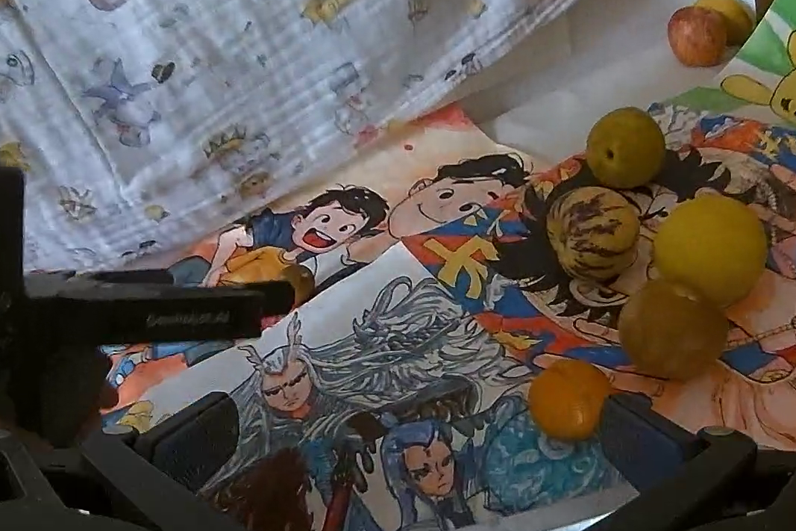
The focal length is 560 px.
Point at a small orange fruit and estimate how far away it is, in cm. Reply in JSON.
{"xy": [569, 398], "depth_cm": 22.5}
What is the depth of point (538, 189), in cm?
39.6
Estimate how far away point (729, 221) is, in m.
0.244
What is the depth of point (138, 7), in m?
0.325
